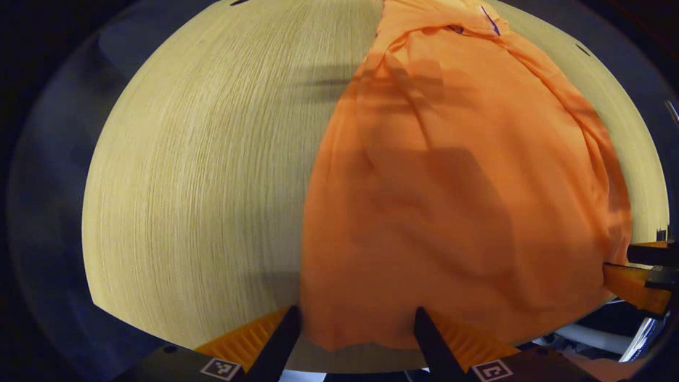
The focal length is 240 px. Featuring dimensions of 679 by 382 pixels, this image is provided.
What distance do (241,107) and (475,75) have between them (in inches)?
8.56

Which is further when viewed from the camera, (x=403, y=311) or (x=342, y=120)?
(x=342, y=120)

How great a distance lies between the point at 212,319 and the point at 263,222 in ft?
0.341

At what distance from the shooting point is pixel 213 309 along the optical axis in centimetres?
14.1

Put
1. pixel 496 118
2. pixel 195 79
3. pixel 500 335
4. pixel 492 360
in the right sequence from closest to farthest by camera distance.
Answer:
pixel 492 360
pixel 500 335
pixel 496 118
pixel 195 79

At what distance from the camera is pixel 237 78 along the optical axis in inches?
7.65

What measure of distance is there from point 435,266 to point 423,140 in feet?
0.324

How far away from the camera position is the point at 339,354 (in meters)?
0.130

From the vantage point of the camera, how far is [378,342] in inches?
4.95

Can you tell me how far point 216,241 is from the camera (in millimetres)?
154

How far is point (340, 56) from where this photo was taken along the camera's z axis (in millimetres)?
190

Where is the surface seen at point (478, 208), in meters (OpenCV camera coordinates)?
(0.096, 0.011, 0.139)

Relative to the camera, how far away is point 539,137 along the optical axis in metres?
0.148

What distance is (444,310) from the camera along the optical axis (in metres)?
0.125

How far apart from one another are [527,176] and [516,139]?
37mm

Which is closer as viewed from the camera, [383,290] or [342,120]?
[383,290]

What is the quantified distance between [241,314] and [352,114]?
190mm

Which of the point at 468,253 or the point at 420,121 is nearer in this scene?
the point at 468,253

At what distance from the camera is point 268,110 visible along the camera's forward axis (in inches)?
7.02

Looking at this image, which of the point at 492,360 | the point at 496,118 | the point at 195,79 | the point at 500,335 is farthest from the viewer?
the point at 195,79

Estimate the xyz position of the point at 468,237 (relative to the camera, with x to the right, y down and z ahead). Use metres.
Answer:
(0.085, 0.033, 0.134)

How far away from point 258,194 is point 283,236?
0.039 metres

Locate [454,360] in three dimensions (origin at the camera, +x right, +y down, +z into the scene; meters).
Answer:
(0.049, 0.082, 0.065)
